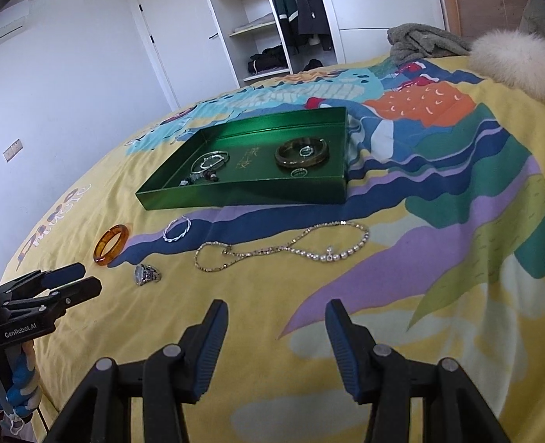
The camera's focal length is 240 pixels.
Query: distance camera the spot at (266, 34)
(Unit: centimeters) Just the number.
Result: 157.5
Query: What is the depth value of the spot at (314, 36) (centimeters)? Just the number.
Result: 127.6
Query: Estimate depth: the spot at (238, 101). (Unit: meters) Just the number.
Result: 0.722
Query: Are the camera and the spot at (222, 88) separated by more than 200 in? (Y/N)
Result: N.
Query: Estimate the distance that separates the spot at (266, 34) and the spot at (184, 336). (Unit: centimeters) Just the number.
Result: 221.3
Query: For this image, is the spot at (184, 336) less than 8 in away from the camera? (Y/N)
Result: Y.
